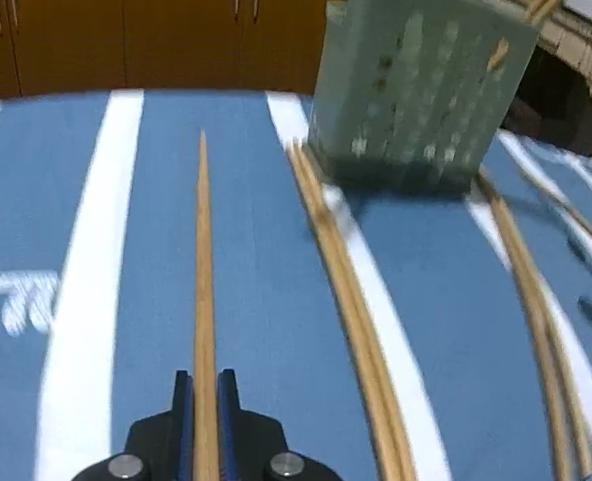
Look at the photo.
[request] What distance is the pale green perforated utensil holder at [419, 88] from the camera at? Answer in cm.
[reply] 23.3
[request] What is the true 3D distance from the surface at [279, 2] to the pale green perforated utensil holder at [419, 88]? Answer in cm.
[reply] 118.2
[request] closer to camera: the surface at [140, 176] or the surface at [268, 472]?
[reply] surface at [268, 472]
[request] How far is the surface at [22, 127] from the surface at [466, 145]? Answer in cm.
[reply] 32.8
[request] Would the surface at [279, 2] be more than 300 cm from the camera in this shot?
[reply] No.
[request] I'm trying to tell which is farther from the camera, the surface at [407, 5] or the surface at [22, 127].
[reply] surface at [22, 127]
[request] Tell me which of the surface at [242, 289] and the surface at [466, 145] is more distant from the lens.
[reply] surface at [466, 145]
